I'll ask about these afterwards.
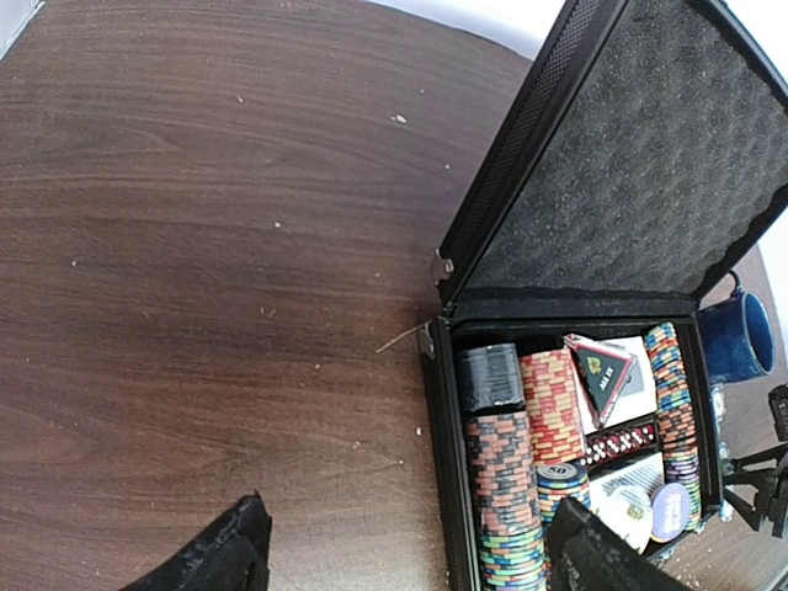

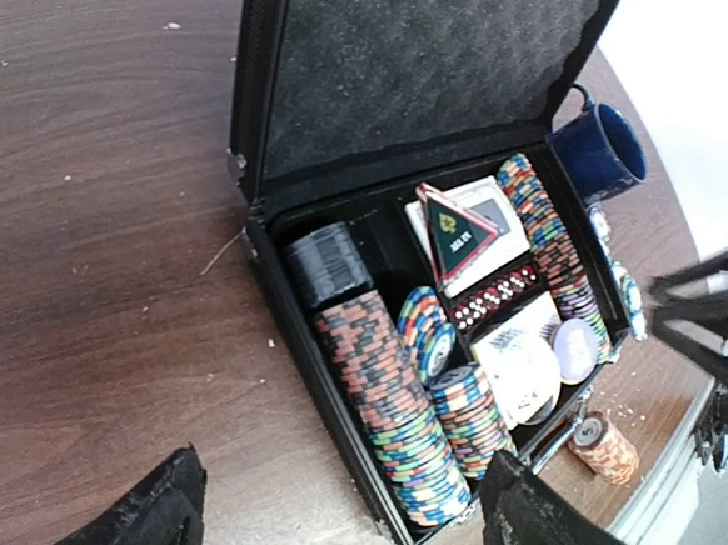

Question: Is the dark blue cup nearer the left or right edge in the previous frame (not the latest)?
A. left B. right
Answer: B

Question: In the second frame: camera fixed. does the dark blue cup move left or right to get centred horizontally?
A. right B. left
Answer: B

